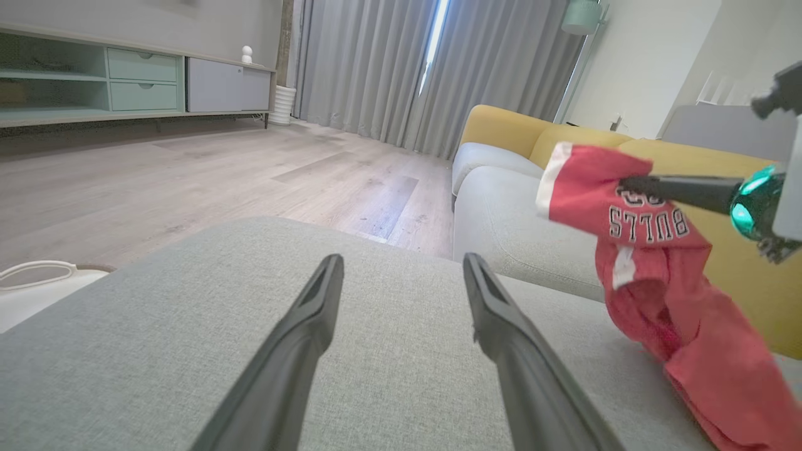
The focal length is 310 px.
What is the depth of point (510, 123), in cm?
258.1
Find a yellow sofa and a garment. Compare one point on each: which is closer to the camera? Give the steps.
Yellow sofa: pixel (500, 129), depth ≈ 261.6 cm
Garment: pixel (651, 250), depth ≈ 25.0 cm
Comparison: 25.0 < 261.6
Answer: garment
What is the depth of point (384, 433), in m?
0.190
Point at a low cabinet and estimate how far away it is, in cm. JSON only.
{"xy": [144, 82], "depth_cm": 152.1}
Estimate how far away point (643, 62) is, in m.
1.865
